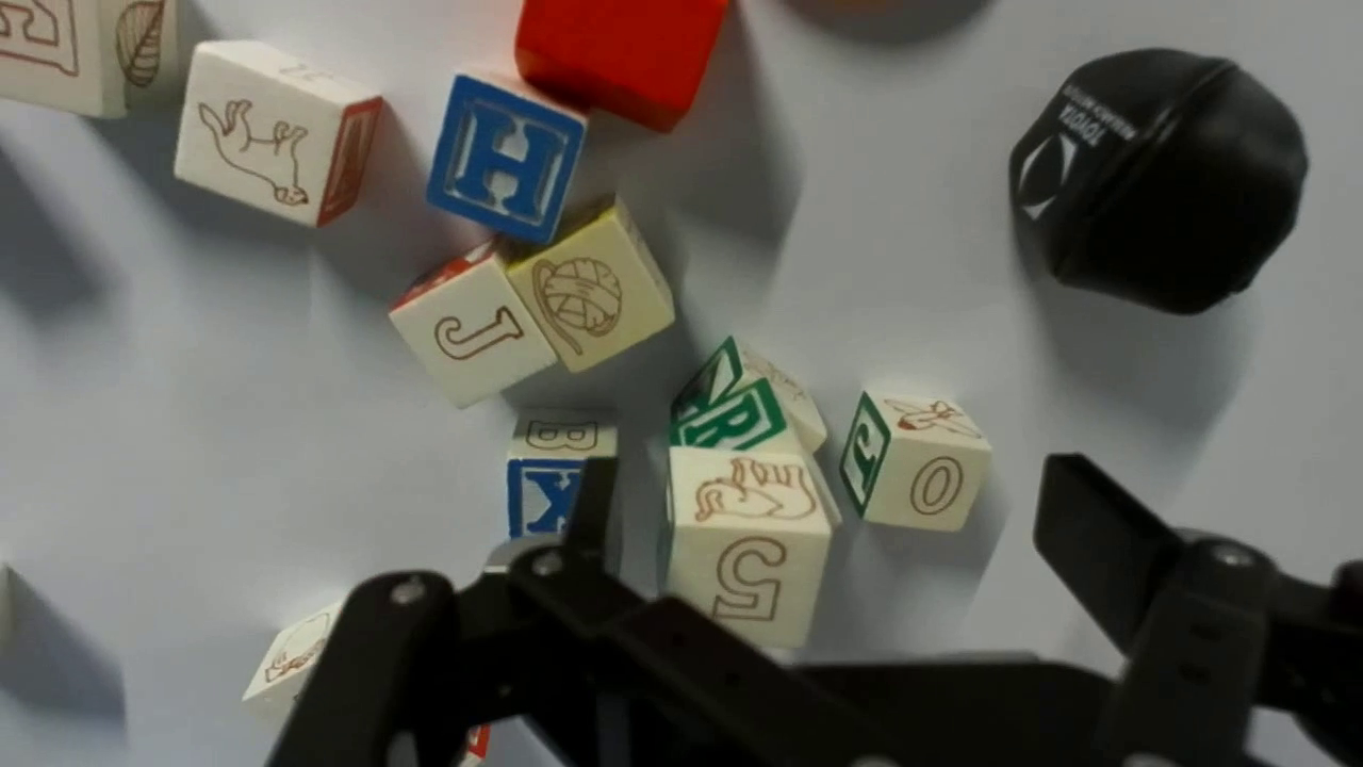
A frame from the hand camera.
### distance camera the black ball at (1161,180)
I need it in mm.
It's roughly 165 mm from the lens.

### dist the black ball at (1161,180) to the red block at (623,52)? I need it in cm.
It comes to 11.6 cm.

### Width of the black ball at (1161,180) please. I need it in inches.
Looks like 2.4 in.

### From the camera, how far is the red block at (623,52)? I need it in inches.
Maybe 6.4 in.

